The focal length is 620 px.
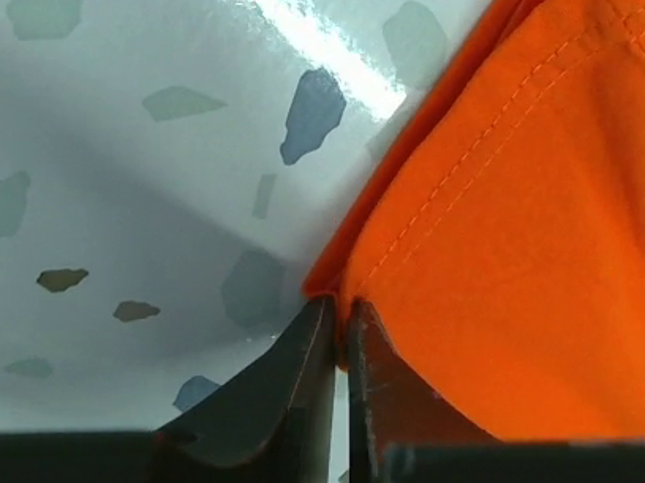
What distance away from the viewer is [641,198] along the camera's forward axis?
0.17 meters

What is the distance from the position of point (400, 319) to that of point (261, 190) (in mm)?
54

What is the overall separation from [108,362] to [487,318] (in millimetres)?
100

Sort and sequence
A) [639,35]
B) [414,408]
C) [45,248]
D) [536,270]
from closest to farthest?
[414,408]
[45,248]
[639,35]
[536,270]

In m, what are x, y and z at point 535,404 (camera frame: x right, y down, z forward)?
(0.069, 0.053, 0.195)

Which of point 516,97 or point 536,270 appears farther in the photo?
point 536,270

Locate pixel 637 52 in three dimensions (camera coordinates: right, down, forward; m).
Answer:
(0.081, -0.049, 0.149)

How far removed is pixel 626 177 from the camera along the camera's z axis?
0.17 meters

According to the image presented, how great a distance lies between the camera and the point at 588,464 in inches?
1.27

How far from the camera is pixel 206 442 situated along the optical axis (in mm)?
71

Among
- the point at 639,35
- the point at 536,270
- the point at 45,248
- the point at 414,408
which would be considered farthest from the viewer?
the point at 536,270

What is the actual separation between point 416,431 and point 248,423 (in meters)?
0.02

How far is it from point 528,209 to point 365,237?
49mm

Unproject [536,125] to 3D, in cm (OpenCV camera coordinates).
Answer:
(5.5, -3.0, 15.4)

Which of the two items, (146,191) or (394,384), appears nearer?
(394,384)

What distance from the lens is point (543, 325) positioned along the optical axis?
18.3cm

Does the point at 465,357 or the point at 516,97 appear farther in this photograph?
the point at 465,357

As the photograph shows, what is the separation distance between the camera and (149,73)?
0.12 m

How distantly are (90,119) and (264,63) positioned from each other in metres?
0.03

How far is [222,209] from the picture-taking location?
132 mm

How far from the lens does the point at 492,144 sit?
0.15 metres

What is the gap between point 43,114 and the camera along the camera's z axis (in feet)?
0.37

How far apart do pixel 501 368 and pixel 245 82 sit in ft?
0.38
